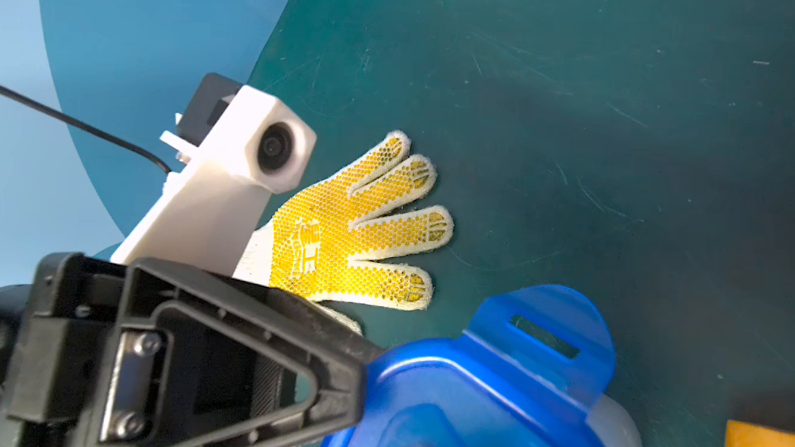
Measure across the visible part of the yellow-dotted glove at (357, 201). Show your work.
True size ≈ 12.2 cm
Edges: (329, 299), (374, 146)
Apparent size = sqrt((374 - 329)^2 + (299 - 146)^2) = 159 px
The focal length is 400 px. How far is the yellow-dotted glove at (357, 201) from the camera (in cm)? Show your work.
Depth = focal length * true size / apparent size = 400 * 12.2 / 159 = 30.7 cm
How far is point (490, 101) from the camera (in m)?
0.286
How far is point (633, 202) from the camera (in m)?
0.222
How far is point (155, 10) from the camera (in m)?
0.416
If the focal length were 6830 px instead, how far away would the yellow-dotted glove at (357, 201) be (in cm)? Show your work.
Depth = focal length * true size / apparent size = 6830 * 12.2 / 159 = 524.1 cm
